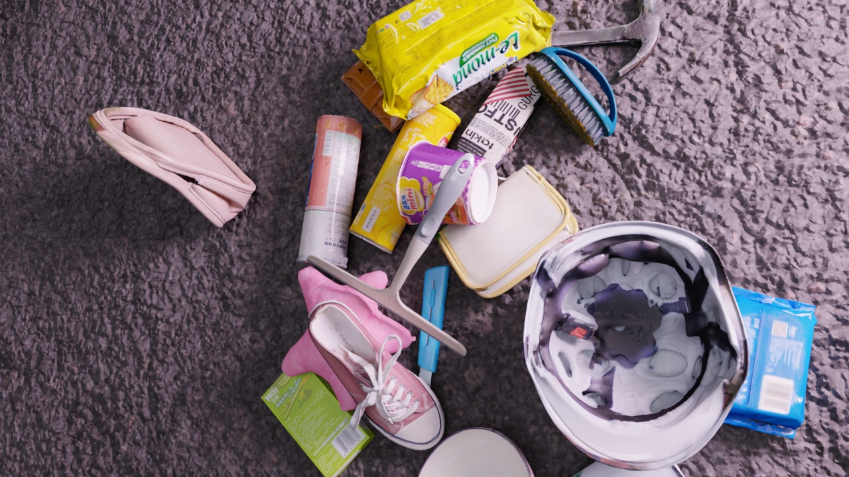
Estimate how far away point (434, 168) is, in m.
0.728
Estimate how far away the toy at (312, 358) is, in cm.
83.3
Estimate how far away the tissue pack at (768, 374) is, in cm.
69.0
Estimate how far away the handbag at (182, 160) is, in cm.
87.9
